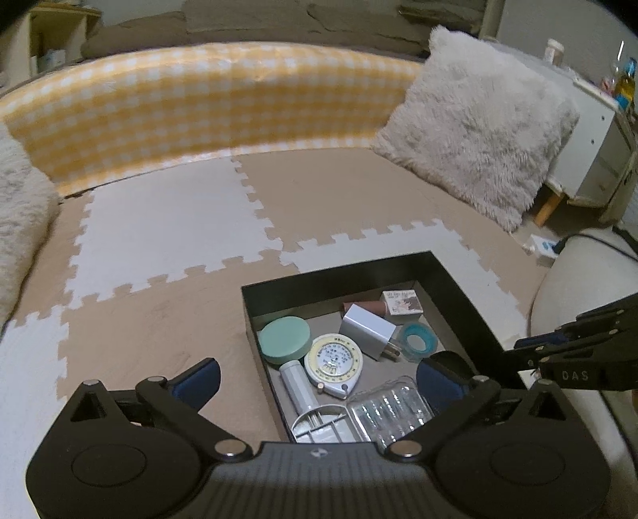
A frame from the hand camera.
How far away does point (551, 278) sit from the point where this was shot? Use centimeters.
About 33.0 cm.
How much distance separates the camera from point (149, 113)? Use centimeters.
About 36.9 cm.
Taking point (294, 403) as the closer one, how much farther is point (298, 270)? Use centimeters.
About 11.8 cm.
